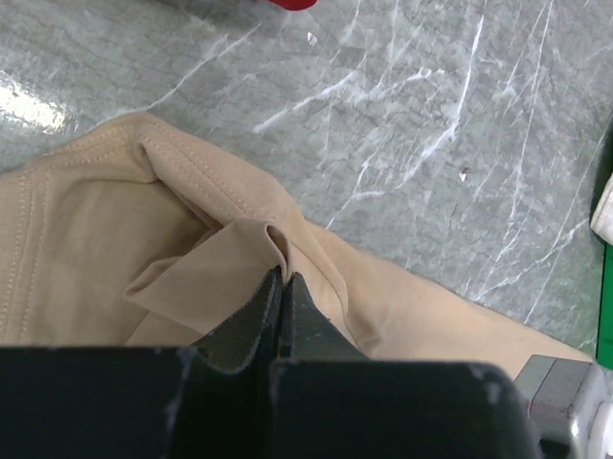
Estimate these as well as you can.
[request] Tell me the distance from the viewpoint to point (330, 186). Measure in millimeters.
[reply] ~261mm
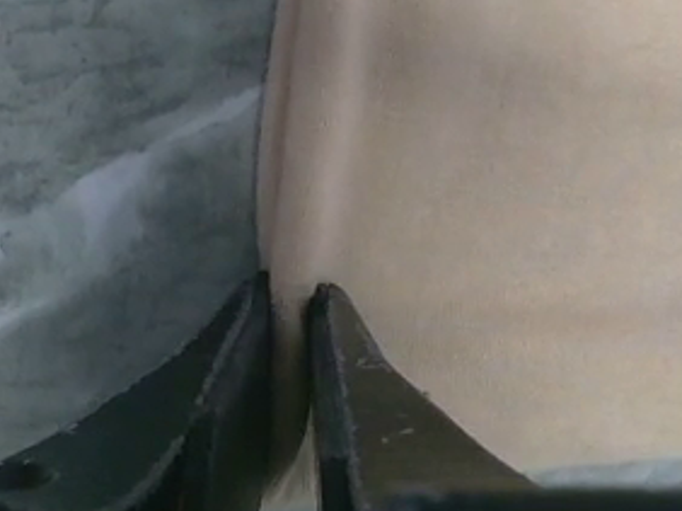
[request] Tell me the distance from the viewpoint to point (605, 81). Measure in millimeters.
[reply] ~167mm
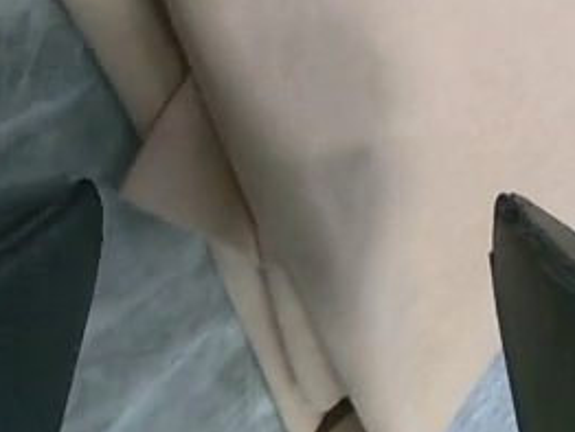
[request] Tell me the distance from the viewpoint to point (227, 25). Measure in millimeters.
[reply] ~133mm
